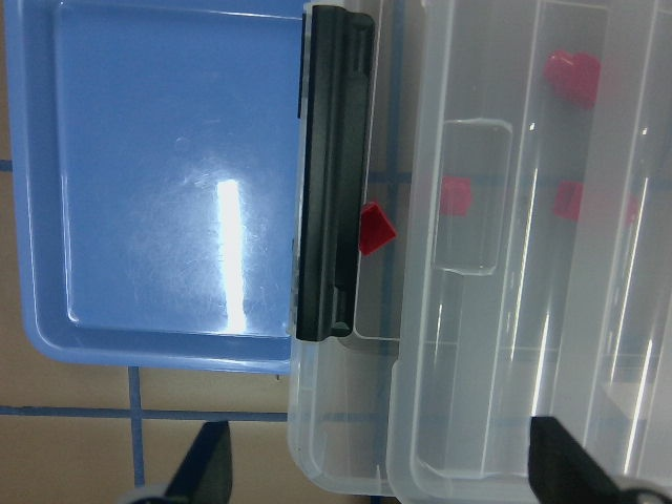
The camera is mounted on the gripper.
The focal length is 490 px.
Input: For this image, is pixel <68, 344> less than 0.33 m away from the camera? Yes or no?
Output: no
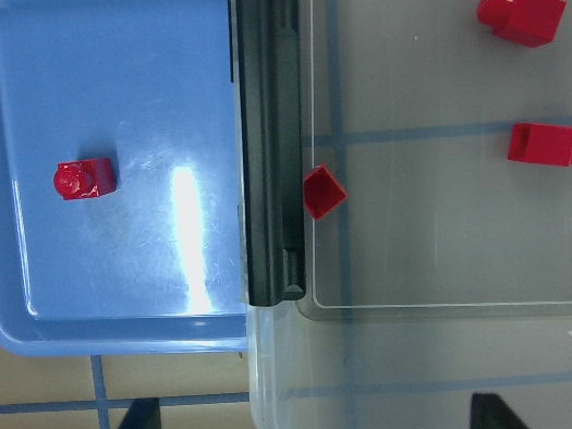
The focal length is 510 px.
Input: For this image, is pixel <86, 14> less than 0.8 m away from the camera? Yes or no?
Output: yes
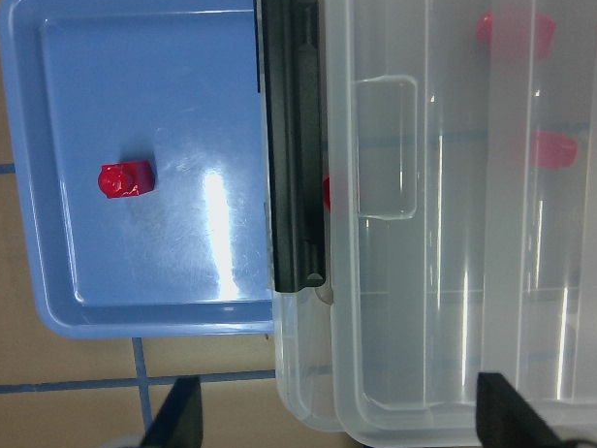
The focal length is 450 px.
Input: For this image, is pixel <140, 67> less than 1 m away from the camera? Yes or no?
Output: yes
